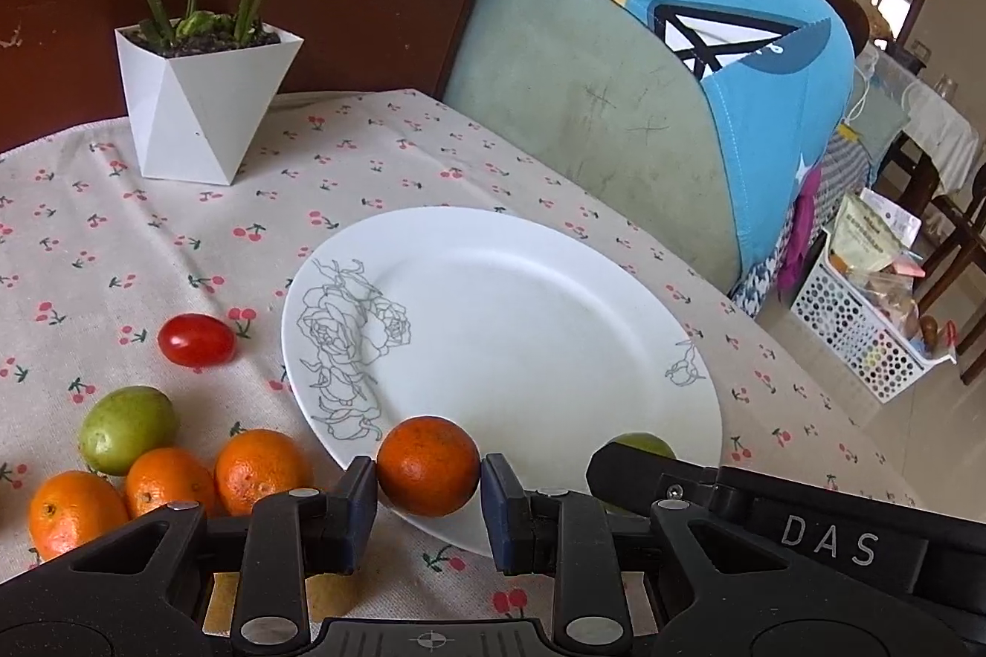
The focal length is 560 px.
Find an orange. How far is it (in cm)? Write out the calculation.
Pixel: (429, 465)
Opposite edges: (427, 416), (427, 518)
Size in pixels = 518 - 416 = 102 px
Real size: about 2.8 cm
Depth = focal length * real size / size in pixels = 560 * 2.8 / 102 = 15.4 cm
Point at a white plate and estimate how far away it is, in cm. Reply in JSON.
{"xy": [507, 328], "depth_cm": 26.0}
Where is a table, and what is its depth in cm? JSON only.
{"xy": [61, 238], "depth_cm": 23.0}
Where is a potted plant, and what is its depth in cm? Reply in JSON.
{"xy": [206, 108], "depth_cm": 25.3}
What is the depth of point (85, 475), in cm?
13.5
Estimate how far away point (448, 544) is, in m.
0.18
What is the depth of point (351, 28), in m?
0.38
